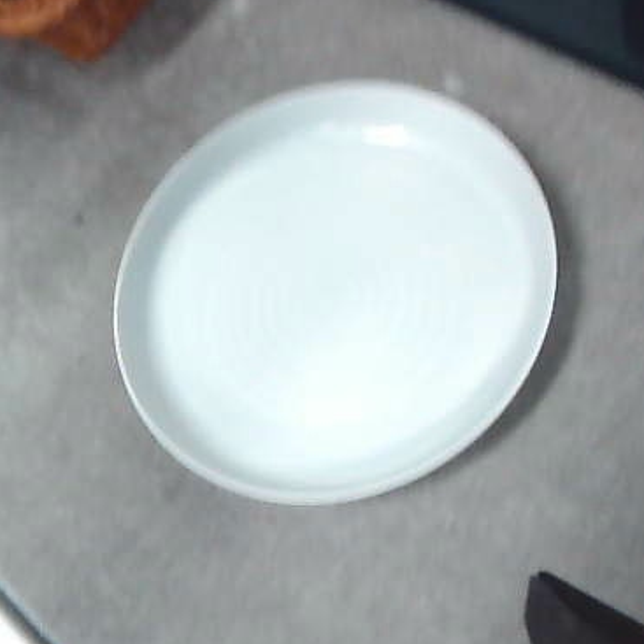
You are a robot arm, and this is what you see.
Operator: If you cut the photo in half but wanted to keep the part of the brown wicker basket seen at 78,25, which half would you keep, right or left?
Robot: left
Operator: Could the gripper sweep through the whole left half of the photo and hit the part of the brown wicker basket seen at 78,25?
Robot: yes
